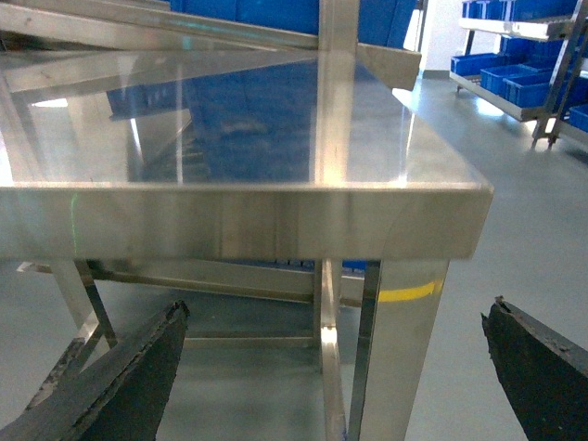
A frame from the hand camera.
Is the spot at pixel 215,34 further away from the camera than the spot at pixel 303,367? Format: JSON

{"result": false}

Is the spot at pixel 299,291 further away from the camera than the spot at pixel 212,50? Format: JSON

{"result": true}

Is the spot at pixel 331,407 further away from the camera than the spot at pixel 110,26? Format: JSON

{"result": true}

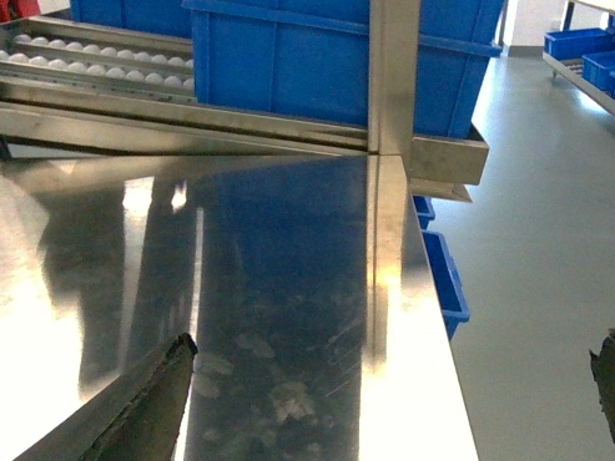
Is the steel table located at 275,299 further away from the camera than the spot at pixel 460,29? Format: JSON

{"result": false}

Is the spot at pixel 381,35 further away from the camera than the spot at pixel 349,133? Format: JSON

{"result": false}

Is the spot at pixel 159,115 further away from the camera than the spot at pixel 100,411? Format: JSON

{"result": true}

